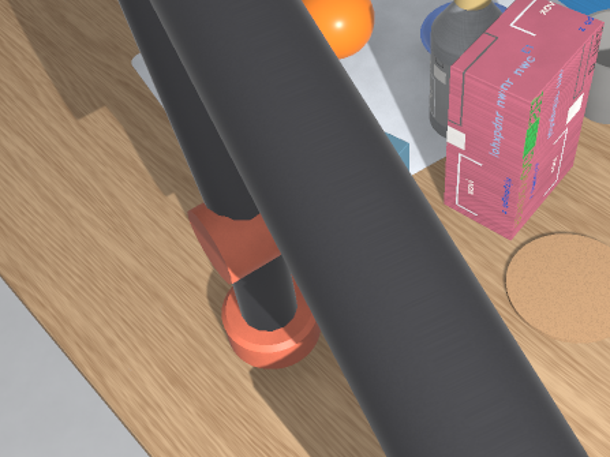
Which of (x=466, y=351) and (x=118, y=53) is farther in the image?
(x=118, y=53)

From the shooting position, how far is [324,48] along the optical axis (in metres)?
0.267

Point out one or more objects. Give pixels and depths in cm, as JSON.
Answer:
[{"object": "box", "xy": [517, 111], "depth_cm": 62.2}, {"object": "coaster", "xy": [572, 288], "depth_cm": 70.3}]

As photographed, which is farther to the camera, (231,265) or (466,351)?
(231,265)

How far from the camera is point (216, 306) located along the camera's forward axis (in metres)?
0.728

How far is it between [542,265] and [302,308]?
7.78 inches

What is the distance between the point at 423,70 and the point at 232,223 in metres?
0.371

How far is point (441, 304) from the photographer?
223 mm

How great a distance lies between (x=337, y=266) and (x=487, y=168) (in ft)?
1.576

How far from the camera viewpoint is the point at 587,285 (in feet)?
2.307

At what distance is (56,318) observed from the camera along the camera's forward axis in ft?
2.414

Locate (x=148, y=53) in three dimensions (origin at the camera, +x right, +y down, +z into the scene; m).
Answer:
(-0.090, -0.100, 0.500)

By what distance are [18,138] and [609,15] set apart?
0.564 metres

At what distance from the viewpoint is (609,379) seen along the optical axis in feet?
2.166

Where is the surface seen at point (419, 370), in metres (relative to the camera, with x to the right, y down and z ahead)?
(0.028, 0.034, 0.217)

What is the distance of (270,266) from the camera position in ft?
1.984

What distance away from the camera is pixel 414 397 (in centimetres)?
21.6
